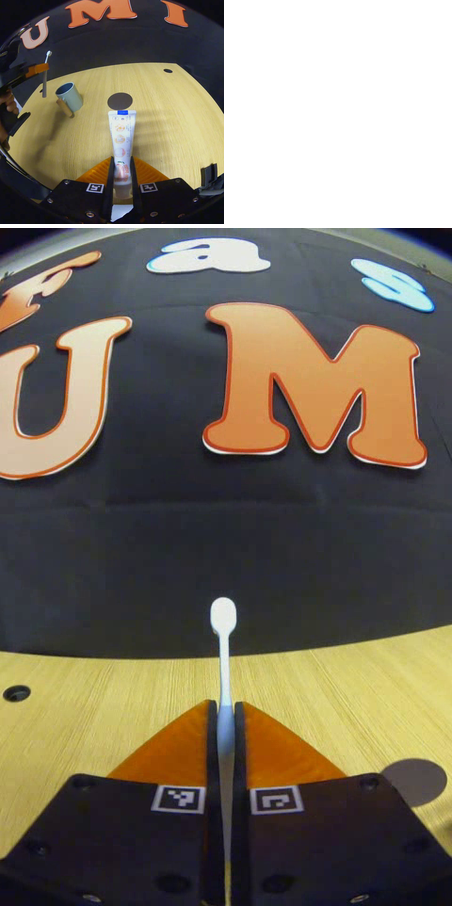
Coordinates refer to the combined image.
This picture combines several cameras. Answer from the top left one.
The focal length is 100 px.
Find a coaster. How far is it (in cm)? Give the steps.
Location: (119, 101)
Endpoints: (107, 101), (132, 101)
Size in pixels = 132 − 107 = 25 px
True size ≈ 9.3 cm
Depth = focal length × true size / size in pixels = 100 × 9.3 / 25 = 37.2 cm
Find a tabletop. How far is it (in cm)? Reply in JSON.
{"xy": [185, 124], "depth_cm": 26.2}
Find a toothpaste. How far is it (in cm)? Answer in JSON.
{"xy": [121, 137], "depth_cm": 12.1}
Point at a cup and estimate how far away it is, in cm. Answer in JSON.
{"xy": [69, 96], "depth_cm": 30.3}
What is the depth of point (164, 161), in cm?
20.6
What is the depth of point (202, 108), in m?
0.290
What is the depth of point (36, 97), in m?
0.501
